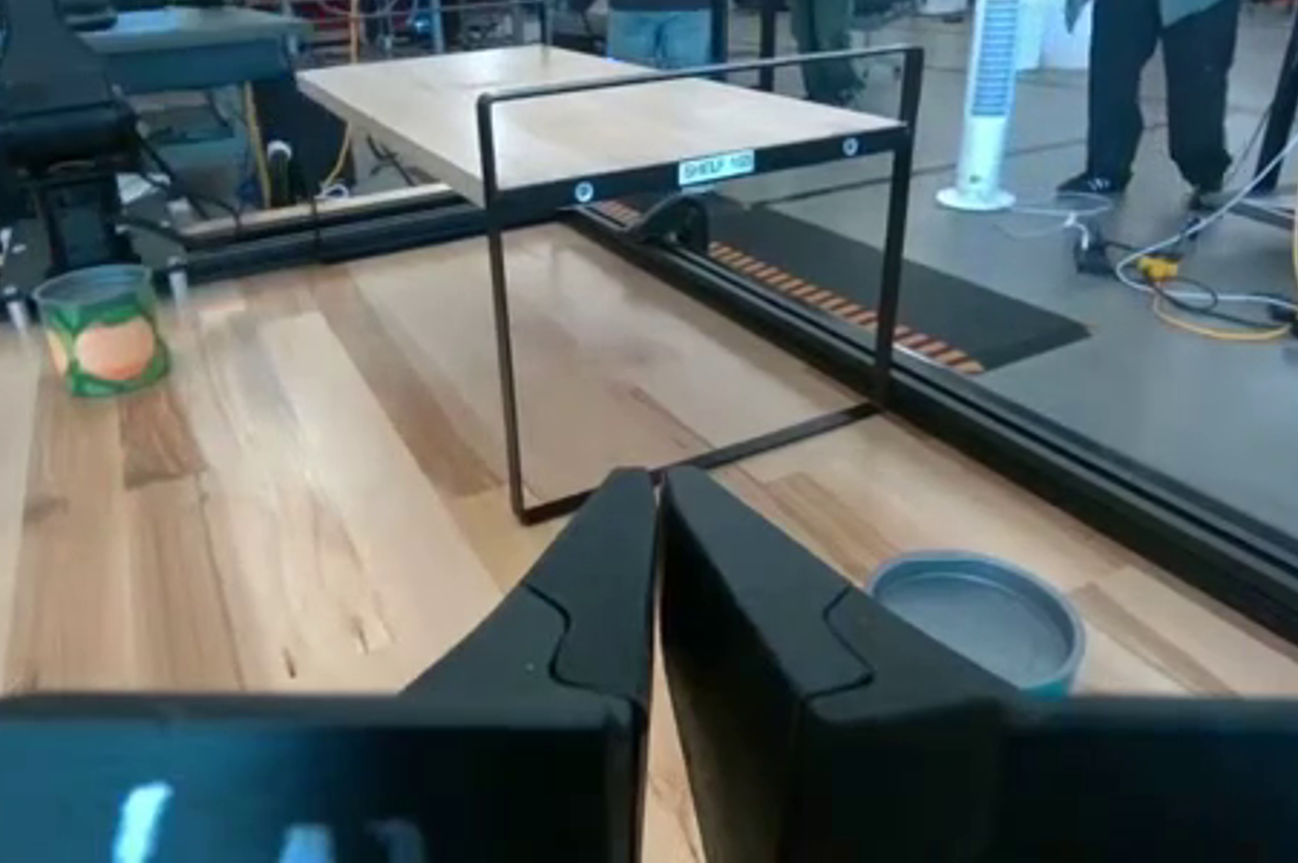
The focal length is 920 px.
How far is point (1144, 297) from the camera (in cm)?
229.4
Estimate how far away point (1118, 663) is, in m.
0.312
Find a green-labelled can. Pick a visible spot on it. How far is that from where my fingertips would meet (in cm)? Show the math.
Where the fingertips would meet: pixel (656, 506), depth ~ 10.9 cm
Green-labelled can: pixel (99, 306), depth ~ 52.3 cm
Forward = object depth - fingertip depth = 52.3 - 10.9 = 41.4 cm
Right of the fingertips ~ -27.8 cm
Down from the fingertips ~ -4.3 cm
Total distance = sqrt(forward**2 + right**2 + down**2) = sqrt(41.4**2 + (-27.8)**2 + (-4.3)**2) = 50.1 cm
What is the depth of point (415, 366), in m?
0.552
